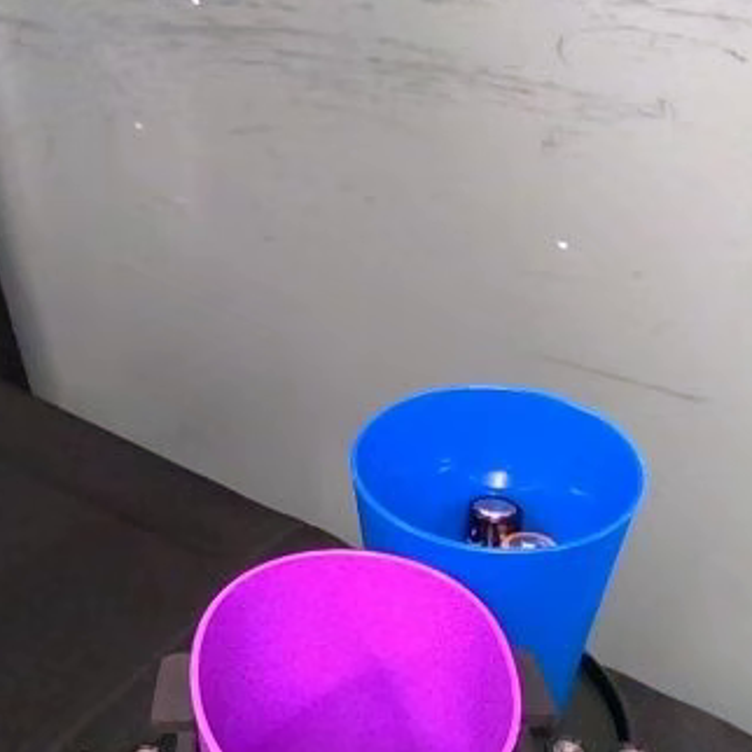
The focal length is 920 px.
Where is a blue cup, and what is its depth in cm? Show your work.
Position in the image: (440, 451)
Endpoints: (392, 404), (606, 582)
Size in pixels = sqrt((606 - 392)**2 + (582 - 404)**2) = 278 px
Physical size ~ 6.5 cm
Depth = focal length * physical size / size in pixels = 920 * 6.5 / 278 = 21.5 cm
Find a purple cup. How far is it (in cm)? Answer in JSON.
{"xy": [353, 676], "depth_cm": 15.0}
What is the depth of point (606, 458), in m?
0.213
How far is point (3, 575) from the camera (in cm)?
43.5
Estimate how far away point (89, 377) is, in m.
1.070
